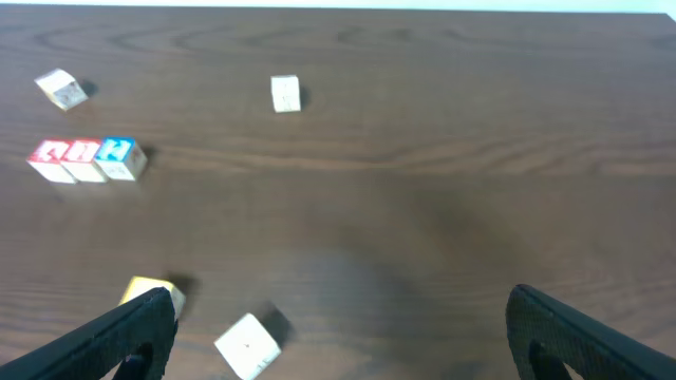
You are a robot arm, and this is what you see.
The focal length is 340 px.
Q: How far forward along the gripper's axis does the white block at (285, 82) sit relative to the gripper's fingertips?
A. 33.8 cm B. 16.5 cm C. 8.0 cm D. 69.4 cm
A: A
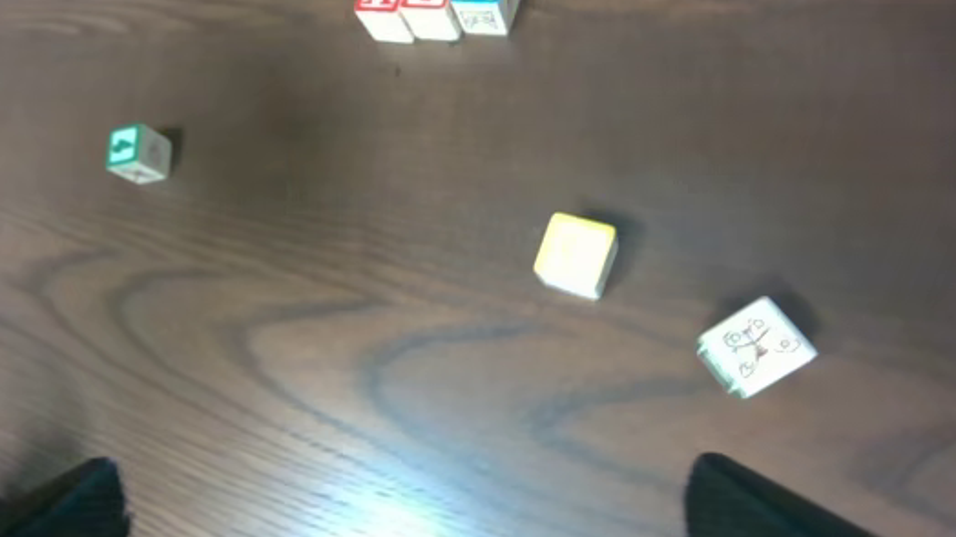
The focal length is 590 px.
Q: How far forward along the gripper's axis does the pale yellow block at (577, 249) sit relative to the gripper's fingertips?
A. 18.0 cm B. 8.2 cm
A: A
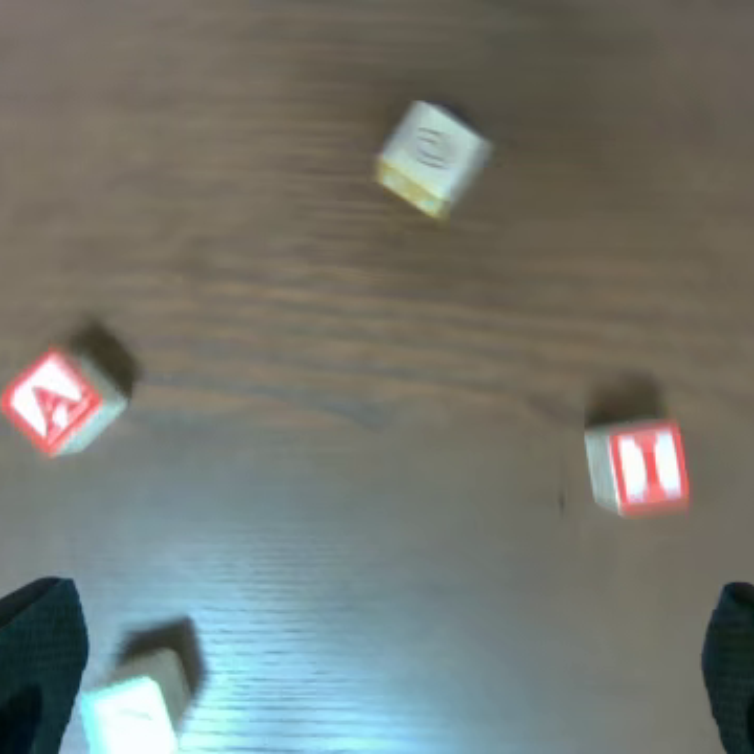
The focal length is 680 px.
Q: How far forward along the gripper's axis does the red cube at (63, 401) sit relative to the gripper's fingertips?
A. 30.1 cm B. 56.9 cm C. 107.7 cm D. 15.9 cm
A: D
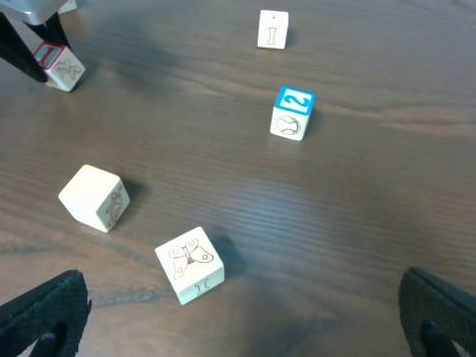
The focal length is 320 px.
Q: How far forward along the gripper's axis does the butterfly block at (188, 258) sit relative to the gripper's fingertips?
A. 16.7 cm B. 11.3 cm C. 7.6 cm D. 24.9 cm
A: C
